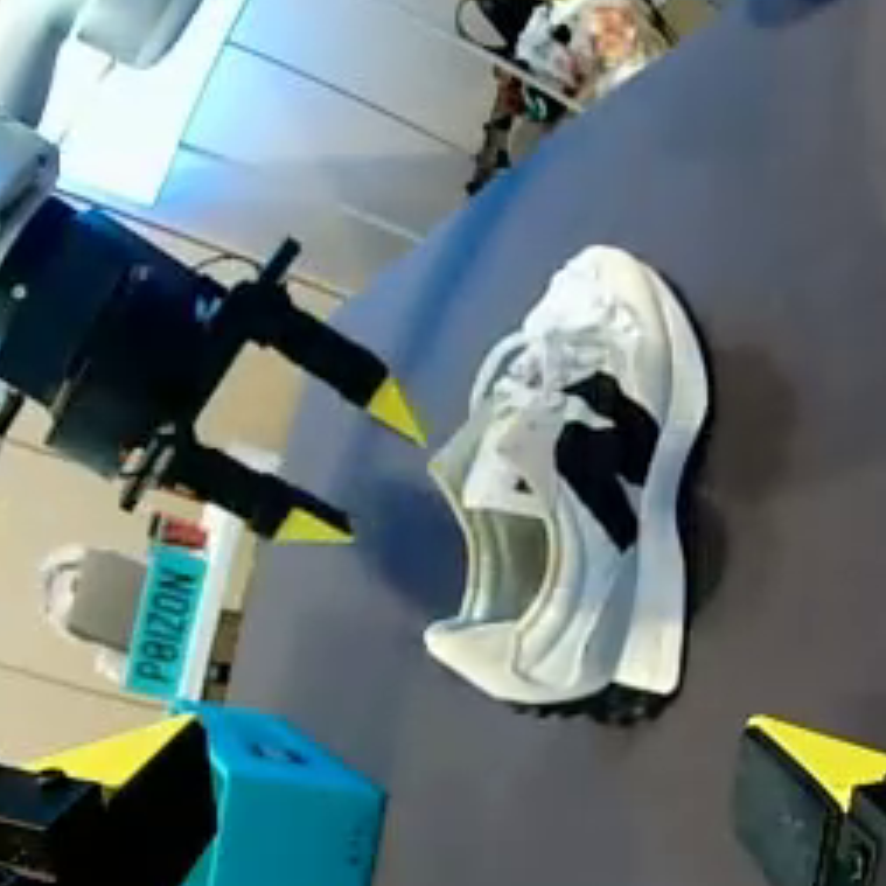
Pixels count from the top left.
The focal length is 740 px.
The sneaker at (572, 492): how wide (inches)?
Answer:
About 5.4 inches
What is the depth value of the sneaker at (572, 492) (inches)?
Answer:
About 14.2 inches
